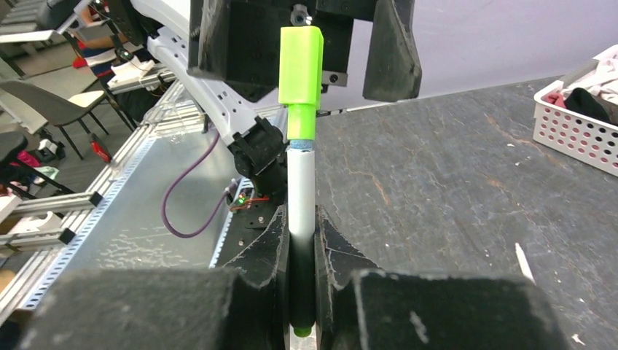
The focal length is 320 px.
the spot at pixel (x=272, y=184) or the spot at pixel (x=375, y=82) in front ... the spot at pixel (x=375, y=82)
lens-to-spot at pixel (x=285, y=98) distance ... 3.9 in
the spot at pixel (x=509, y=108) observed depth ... 23.9 in
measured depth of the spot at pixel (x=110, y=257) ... 24.1 in
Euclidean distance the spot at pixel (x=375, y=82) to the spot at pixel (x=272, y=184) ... 16.2 in
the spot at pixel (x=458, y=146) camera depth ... 22.5 in
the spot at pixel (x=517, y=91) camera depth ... 24.9 in
